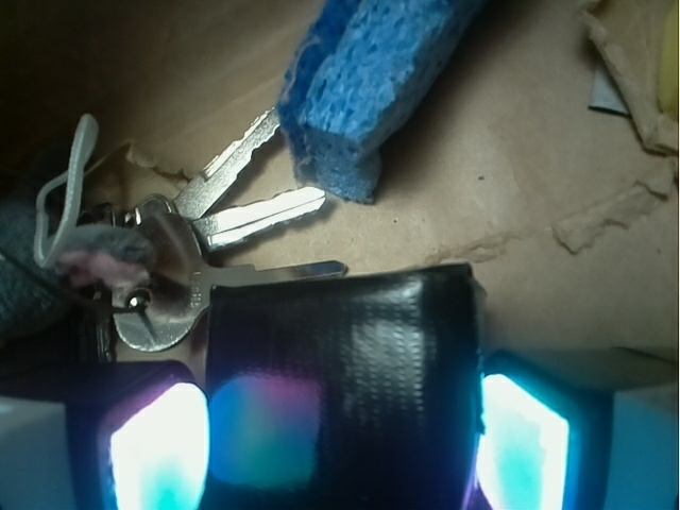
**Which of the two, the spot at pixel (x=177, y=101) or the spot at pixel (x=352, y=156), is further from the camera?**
The spot at pixel (x=177, y=101).

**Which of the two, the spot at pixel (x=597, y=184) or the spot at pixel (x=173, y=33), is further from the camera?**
The spot at pixel (x=173, y=33).

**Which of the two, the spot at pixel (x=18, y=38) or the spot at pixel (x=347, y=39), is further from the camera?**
The spot at pixel (x=18, y=38).

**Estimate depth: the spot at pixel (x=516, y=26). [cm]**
8 cm.

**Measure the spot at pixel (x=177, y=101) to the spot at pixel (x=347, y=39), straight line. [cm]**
6 cm.

